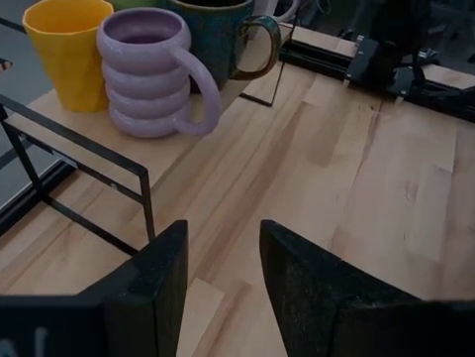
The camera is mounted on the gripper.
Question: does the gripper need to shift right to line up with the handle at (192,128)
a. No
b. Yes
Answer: a

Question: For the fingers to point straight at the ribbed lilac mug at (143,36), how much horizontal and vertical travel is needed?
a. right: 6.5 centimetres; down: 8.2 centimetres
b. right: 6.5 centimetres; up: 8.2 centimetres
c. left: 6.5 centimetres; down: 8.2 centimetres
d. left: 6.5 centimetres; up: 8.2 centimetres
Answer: d

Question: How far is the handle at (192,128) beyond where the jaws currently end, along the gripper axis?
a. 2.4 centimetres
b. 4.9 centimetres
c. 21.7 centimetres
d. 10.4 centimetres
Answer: c

